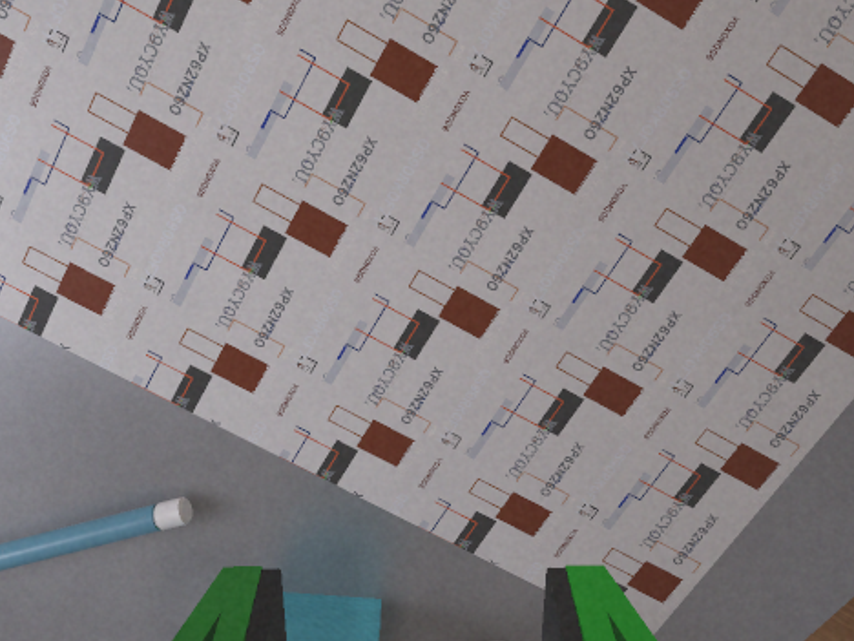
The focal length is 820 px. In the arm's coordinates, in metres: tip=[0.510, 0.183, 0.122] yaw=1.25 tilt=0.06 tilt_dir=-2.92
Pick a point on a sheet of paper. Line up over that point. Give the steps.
Sheet of paper: pixel (442, 172)
Where the gripper would land: (429, 233)
Gap right in the image ≈ 0.004 m
Gap up in the image ≈ 0.018 m
Image right, in the arm's axes = (cos(yaw), sin(yaw)) = (cos(1.25), sin(1.25)) = (0.315, 0.949)
Image up, in the arm's axes = (-sin(yaw), cos(yaw)) = (-0.949, 0.315)
Move = gap right · image right + gap up · image up = 0.004 · (0.315, 0.949) + 0.018 · (-0.949, 0.315) = (-0.016, 0.009) m
New position = tip + move = (0.510, 0.183) + (-0.016, 0.009) = (0.494, 0.192) m
Distance to move = √((-0.016)² + 0.009²) = 0.018 m
Already lined up (within 0.02 m)? 0.018 < 0.02, so yes
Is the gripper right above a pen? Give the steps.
Pen: pixel (61, 541)
Where the gripper would land: (429, 233)
Gap right in the image ≈ -0.125 m
Gap up in the image ≈ -0.108 m
Image right, in the arm's axes = (cos(yaw), sin(yaw)) = (cos(1.25), sin(1.25)) = (0.315, 0.949)
Image up, in the arm's axes = (-sin(yaw), cos(yaw)) = (-0.949, 0.315)
Move = gap right · image right + gap up · image up = -0.125 · (0.315, 0.949) + (-0.108) · (-0.949, 0.315) = (0.063, -0.153) m
New position = tip + move = (0.510, 0.183) + (0.063, -0.153) = (0.573, 0.030) m
Distance to move = √(0.063² + (-0.153)²) = 0.165 m
Lined up (within 0.02 m)? 0.165 ≥ 0.02, so no
